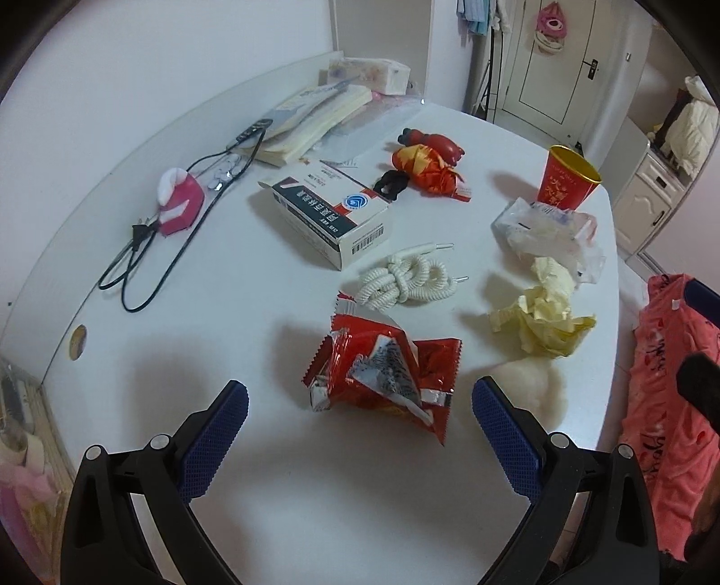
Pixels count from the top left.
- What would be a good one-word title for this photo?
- Clutter
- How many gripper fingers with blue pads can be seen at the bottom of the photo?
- Two
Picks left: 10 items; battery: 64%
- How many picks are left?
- 10 items
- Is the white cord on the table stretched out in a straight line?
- No, the white cord is bundled up in coils.
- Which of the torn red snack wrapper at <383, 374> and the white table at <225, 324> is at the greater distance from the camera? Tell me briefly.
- The white table is more distant.
